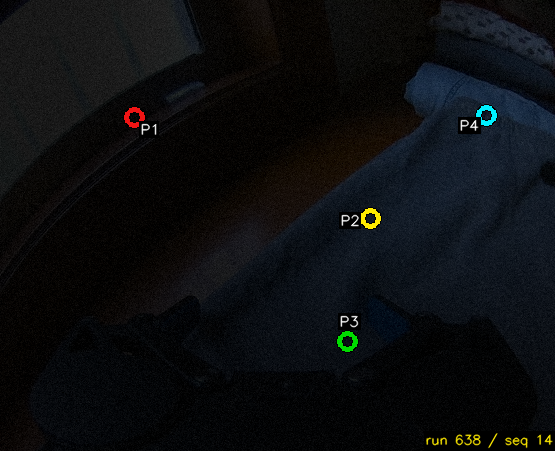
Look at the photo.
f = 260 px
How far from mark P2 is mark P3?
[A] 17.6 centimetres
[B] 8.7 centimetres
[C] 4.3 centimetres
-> B
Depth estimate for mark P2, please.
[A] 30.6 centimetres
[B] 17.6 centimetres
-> B
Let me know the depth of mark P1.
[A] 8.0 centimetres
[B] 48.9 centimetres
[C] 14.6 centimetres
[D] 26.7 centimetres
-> D
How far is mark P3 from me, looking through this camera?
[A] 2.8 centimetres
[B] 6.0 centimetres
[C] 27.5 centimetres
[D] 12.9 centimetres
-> D
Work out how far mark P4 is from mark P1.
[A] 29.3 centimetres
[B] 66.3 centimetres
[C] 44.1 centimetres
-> C
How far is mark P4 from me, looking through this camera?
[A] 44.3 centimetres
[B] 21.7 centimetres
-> B
